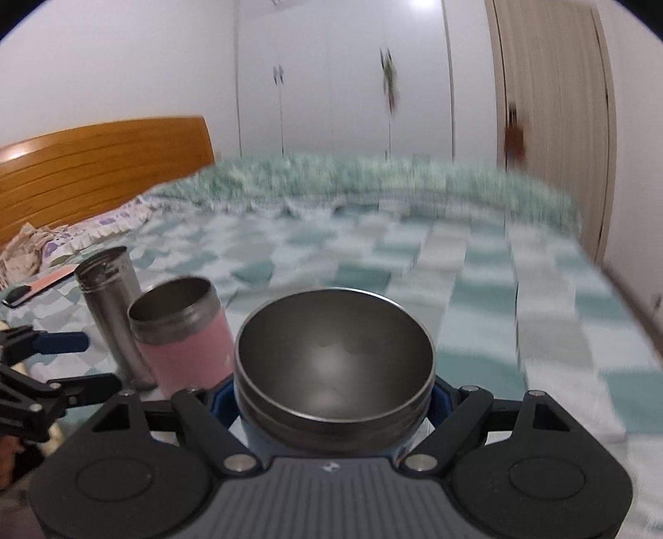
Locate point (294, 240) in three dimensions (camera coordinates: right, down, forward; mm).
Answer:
(-91, -139, 715)

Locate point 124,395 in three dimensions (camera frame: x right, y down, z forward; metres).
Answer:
(-0.067, 0.031, 0.079)

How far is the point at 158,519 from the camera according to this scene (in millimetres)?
37

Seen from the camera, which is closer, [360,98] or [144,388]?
[144,388]

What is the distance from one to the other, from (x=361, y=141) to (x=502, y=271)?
1.852 meters

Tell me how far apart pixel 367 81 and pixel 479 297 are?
80.29 inches

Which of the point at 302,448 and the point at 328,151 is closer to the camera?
the point at 302,448

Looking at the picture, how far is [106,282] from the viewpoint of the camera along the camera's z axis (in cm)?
22.6

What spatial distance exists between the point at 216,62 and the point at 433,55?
1.674 meters

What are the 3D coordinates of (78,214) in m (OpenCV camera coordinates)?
(-1.284, -0.429, 1.114)

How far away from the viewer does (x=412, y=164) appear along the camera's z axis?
96.6 cm

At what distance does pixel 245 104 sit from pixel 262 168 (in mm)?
1484

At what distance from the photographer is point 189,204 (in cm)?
121.2

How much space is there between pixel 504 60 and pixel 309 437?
92.01 inches

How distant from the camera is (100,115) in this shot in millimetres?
1145

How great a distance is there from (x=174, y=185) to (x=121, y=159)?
510 millimetres

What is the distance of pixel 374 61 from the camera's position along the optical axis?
167.5 cm

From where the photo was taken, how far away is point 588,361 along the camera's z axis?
25.7cm

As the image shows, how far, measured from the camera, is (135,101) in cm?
133.5

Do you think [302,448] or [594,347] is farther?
[594,347]

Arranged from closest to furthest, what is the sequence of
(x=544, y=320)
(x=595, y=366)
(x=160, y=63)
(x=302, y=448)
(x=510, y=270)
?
(x=302, y=448) < (x=595, y=366) < (x=544, y=320) < (x=510, y=270) < (x=160, y=63)

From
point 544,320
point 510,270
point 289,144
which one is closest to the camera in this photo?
point 544,320

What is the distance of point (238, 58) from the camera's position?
197.9cm
